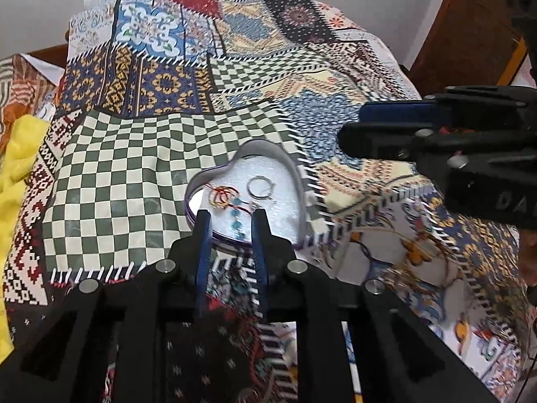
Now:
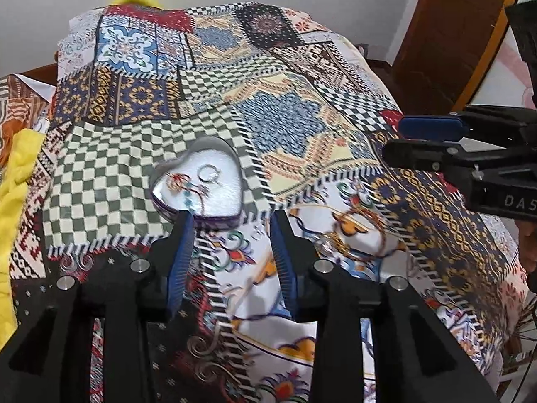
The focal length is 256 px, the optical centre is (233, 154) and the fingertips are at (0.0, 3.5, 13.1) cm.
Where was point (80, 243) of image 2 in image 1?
[92, 268]
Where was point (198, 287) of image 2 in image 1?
[249, 331]
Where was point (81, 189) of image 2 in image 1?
[94, 198]
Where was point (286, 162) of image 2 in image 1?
[342, 175]
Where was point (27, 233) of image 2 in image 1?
[24, 249]
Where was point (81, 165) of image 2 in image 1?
[94, 167]
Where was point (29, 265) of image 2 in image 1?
[26, 288]
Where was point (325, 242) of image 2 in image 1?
[397, 275]
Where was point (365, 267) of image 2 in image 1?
[431, 300]
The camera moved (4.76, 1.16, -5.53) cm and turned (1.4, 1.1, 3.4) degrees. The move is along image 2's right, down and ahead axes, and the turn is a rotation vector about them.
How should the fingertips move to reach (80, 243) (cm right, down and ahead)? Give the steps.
Same point in image 1: (92, 268)
Lens distortion: too large to triangulate
Depth by eye ≈ 22.4 cm
Right of the camera ≈ -16.3 cm
Down from the camera ≈ 9.4 cm
From the fingertips = (right, down, depth) - fingertips = (-16.3, 9.4, 22.4) - (0.0, 3.5, 13.1) = (-16.3, 5.9, 9.3) cm
Is that point where the fingertips would close? no
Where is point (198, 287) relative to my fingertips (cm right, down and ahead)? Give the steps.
Same point in image 1: (249, 331)
Lens distortion: too large to triangulate
Depth by eye ≈ 20.8 cm
Right of the camera ≈ -3.1 cm
Down from the camera ≈ 12.1 cm
From the fingertips = (right, down, depth) - fingertips = (-3.1, 12.1, 20.8) - (0.0, 3.5, 13.1) = (-3.1, 8.6, 7.7) cm
Is that point where the fingertips would close? no
